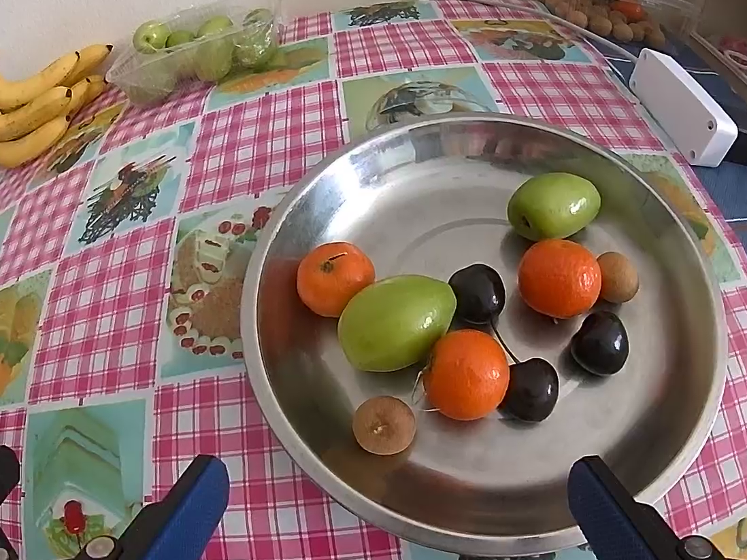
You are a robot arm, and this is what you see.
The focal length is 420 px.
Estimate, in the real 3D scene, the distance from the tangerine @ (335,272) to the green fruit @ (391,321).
1.5 in
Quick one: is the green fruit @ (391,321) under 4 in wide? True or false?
True
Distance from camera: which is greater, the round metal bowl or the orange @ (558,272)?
The round metal bowl
